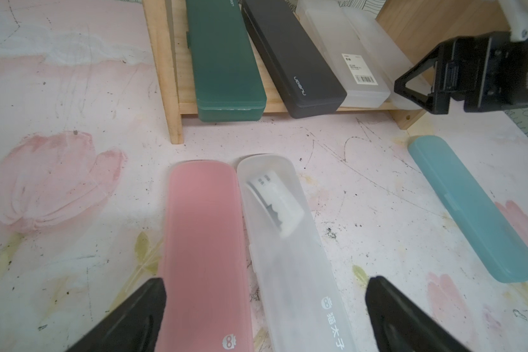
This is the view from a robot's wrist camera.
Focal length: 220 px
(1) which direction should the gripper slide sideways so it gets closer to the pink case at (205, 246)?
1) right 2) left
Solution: 2)
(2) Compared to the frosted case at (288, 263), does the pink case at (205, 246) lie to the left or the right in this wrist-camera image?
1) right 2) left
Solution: 2)
